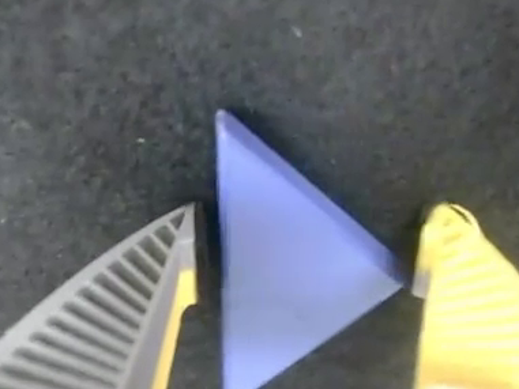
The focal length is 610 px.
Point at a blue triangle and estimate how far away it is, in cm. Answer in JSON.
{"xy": [307, 271], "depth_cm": 11.3}
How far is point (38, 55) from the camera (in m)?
0.099
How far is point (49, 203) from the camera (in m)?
0.113
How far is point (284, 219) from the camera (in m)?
0.108
